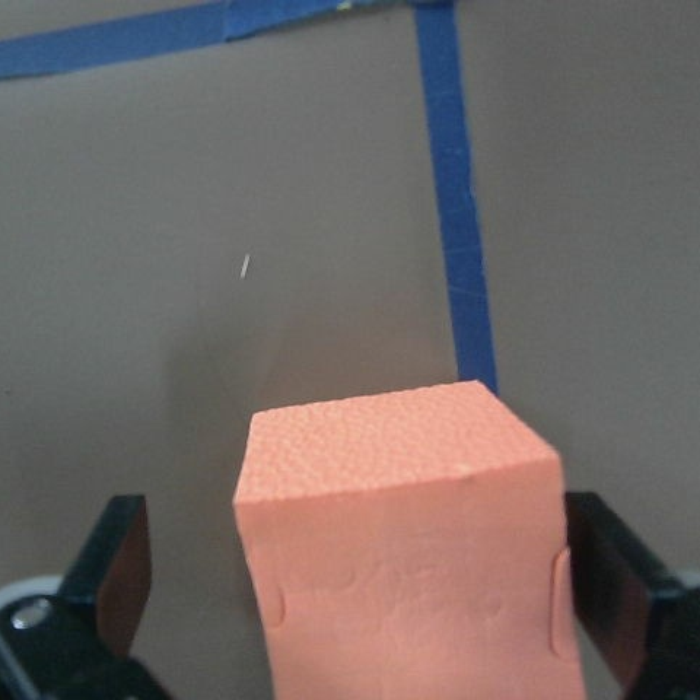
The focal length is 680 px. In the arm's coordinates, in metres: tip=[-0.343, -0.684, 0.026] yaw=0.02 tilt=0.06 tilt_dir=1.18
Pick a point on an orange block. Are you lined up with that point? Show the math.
Orange block: at (401, 521)
Spot straight below the gripper: (351, 513)
Offset right in the image ~ 0.007 m
Offset up in the image ~ 0.013 m
Image right, in the arm's axes = (cos(yaw), sin(yaw)) = (cos(0.02), sin(0.02)) = (1.000, 0.020)
Image up, in the arm's axes = (-sin(yaw), cos(yaw)) = (-0.020, 1.000)
Move = offset right * image right + offset up * image up = 0.007 * (1.000, 0.020) + 0.013 * (-0.020, 1.000) = (0.007, 0.013) m
Target = tip + move = (-0.343, -0.684) + (0.007, 0.013) = (-0.336, -0.671) m
Length of the move = sqrt(0.007**2 + 0.013**2) = 0.015 m
Lined up (within 0.02 m)? 0.015 < 0.02, so yes
